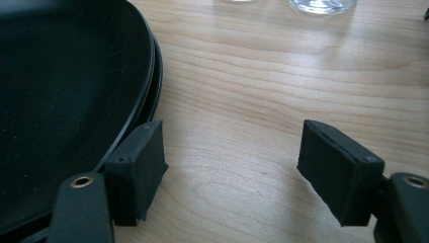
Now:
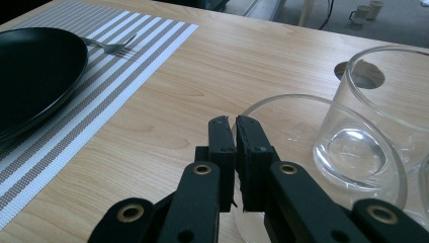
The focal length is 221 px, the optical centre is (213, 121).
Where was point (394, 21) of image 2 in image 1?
out of view
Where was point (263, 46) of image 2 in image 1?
out of view
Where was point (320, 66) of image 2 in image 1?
out of view
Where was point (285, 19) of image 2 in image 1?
out of view
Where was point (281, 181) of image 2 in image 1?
on the gripper
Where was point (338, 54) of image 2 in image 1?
out of view
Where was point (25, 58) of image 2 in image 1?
out of view
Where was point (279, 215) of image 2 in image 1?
on the gripper
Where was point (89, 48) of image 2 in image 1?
out of view
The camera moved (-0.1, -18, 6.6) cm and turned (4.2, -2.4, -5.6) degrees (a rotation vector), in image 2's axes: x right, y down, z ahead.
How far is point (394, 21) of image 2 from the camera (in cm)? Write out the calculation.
Match in image 1: out of view, so can't triangulate
Depth ~ 156.7 cm
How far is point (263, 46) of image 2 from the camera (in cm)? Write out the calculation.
Match in image 1: out of view, so can't triangulate
Depth ~ 29.8 cm
